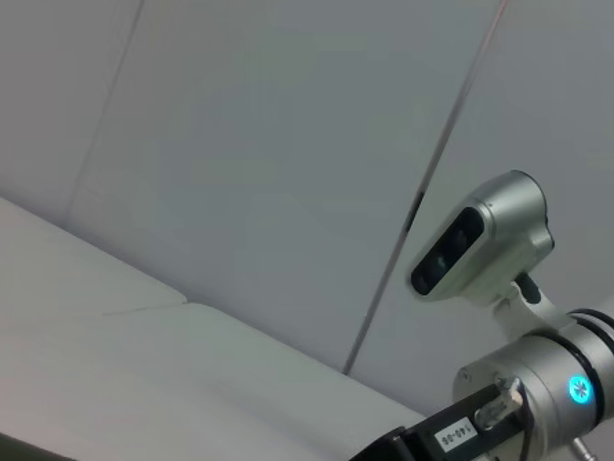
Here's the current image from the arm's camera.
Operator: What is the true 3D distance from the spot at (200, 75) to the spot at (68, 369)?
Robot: Approx. 16.7 in.
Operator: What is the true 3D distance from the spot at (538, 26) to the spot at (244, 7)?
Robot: Approx. 12.0 in.
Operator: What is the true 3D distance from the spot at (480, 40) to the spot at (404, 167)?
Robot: Approx. 5.6 in.
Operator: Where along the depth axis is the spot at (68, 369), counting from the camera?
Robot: Approx. 23.6 in.
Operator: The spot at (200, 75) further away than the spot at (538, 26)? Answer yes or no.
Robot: Yes.
